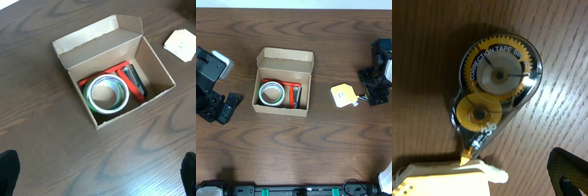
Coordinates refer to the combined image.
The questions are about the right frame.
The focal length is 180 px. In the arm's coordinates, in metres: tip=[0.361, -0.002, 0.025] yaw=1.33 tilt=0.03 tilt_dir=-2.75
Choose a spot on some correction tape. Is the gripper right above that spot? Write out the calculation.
Correction tape: at (493, 87)
Spot straight below the gripper: (467, 134)
Error right in the picture ≈ 0.015 m
Error up in the picture ≈ 0.032 m
Picture right, in the arm's axes = (cos(yaw), sin(yaw)) = (cos(1.33), sin(1.33)) = (0.238, 0.971)
Picture up, in the arm's axes = (-sin(yaw), cos(yaw)) = (-0.971, 0.238)
Move = error right × picture right + error up × picture up = 0.015 × (0.238, 0.971) + 0.032 × (-0.971, 0.238) = (-0.028, 0.022) m
Target = tip + move = (0.361, -0.002) + (-0.028, 0.022) = (0.333, 0.020) m
Distance to move = √((-0.028)² + 0.022²) = 0.036 m
Lined up (within 0.02 m)? 0.036 ≥ 0.02, so no
